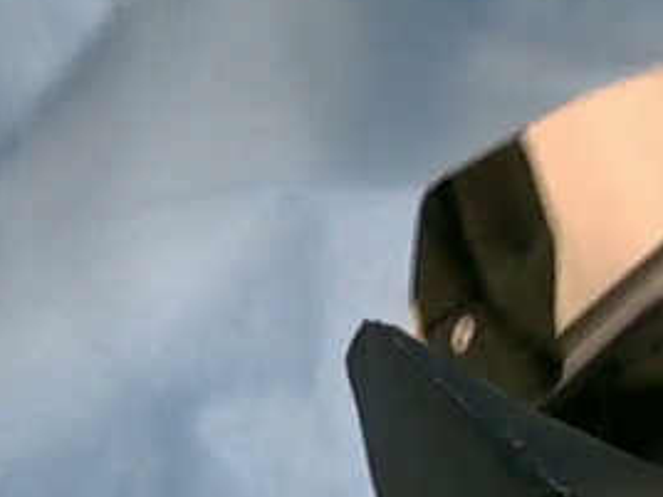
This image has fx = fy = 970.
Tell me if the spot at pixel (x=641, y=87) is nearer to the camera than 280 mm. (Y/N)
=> N
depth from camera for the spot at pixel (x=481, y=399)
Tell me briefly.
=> That's 117 mm.
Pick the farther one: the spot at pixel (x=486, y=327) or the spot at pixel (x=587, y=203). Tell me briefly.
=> The spot at pixel (x=587, y=203), I'd say.
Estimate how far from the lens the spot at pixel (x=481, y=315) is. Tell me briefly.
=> It's roughly 487 mm from the lens.
